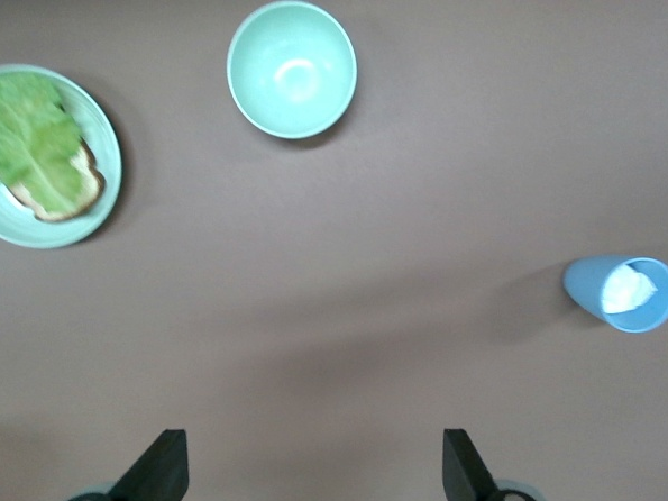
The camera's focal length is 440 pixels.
Where does the blue cup at 588,274 sit, left or right, with respect to the gripper?
Answer: right
Camera distance of the blue cup at 588,274?
Answer: roughly 18.8 inches
